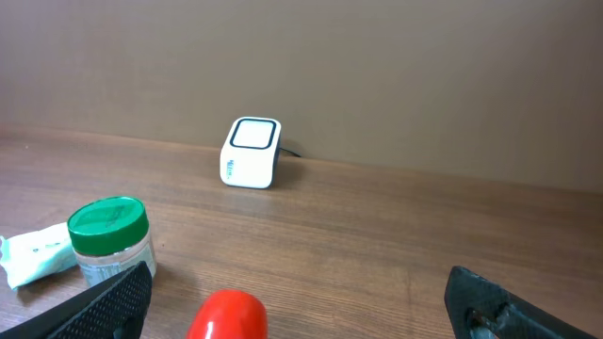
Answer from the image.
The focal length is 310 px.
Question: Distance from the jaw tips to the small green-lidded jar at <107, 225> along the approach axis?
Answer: 156 mm along the approach axis.

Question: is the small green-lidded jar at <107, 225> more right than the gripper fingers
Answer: No

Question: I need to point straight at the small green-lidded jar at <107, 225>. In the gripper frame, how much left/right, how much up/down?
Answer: The gripper should go 174 mm left and 90 mm down.

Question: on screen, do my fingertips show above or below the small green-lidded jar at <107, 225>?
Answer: In the frame, the fingertips are below the small green-lidded jar at <107, 225>.

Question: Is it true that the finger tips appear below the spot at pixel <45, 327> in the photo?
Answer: No.

